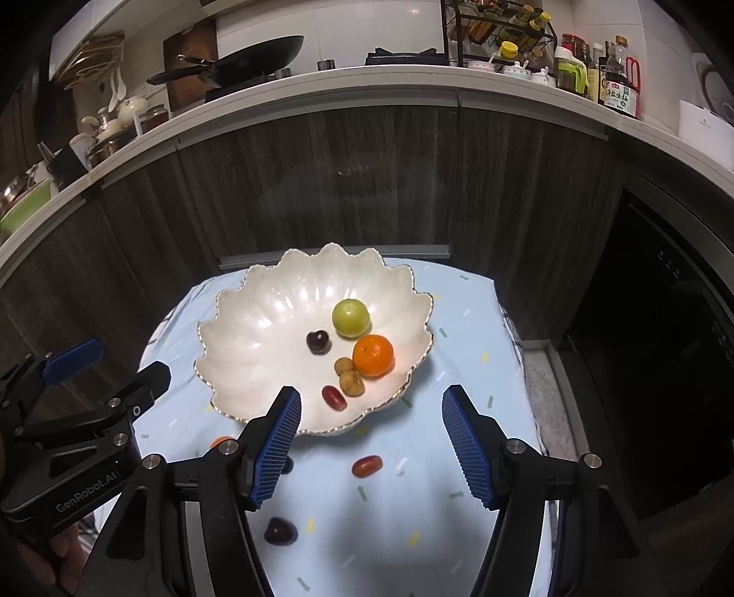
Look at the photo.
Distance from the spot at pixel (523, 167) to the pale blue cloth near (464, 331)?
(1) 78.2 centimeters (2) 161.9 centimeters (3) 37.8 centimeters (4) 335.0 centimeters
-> (3) 37.8 centimeters
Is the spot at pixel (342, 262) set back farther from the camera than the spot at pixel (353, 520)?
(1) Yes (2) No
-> (1) Yes
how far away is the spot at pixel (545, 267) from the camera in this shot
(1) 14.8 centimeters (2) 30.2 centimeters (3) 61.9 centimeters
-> (3) 61.9 centimeters
